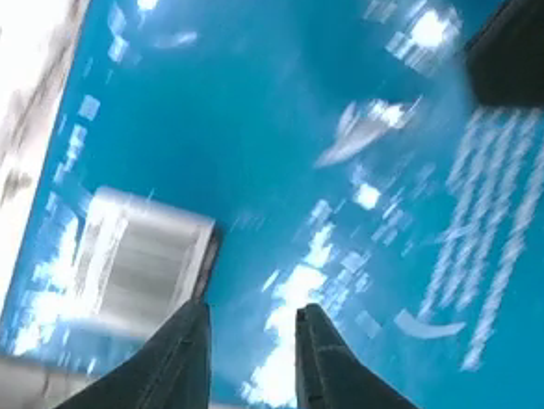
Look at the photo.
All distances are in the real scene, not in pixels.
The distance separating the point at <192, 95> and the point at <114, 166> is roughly 2.7 cm.
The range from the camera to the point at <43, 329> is 19.6 cm.
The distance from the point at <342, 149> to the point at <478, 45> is 6.5 cm.
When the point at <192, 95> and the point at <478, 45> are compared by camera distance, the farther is the point at <192, 95>.
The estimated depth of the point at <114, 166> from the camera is 18.9 cm.
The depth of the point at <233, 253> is 19.8 cm.
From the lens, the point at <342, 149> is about 19.7 cm away.
